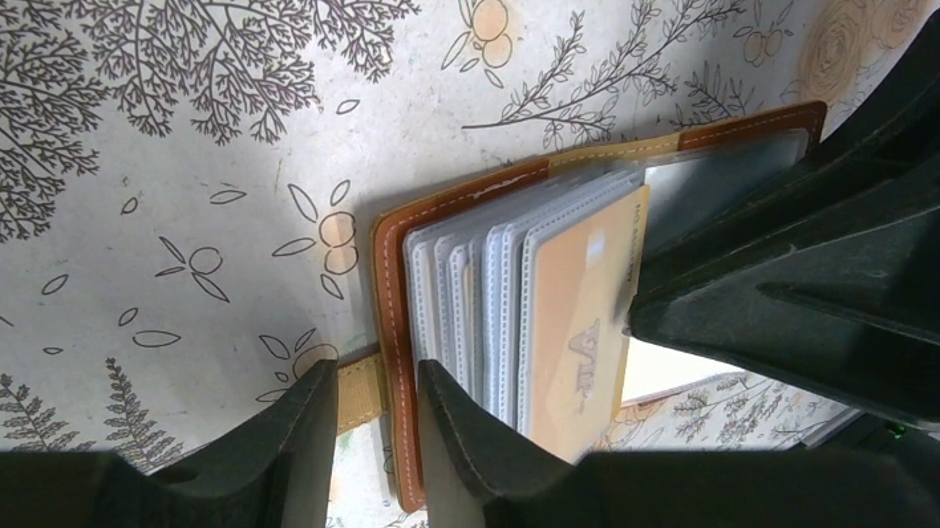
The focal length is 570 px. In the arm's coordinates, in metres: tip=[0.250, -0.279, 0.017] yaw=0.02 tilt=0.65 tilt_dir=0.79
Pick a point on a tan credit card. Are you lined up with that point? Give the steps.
Tan credit card: at (588, 259)
Where the gripper would land if lowered straight down: (365, 350)
Gap right in the image: about 0.055 m
Gap up in the image: about 0.024 m
Image right, in the arm's axes = (cos(yaw), sin(yaw)) = (cos(0.02), sin(0.02)) = (1.000, 0.020)
Image up, in the arm's axes = (-sin(yaw), cos(yaw)) = (-0.020, 1.000)
Move = gap right * image right + gap up * image up = 0.055 * (1.000, 0.020) + 0.024 * (-0.020, 1.000) = (0.055, 0.025) m
New position = tip + move = (0.250, -0.279) + (0.055, 0.025) = (0.305, -0.254) m
Length of the move = sqrt(0.055^2 + 0.025^2) = 0.060 m
Lined up (within 0.02 m)? 0.060 >= 0.02, so no
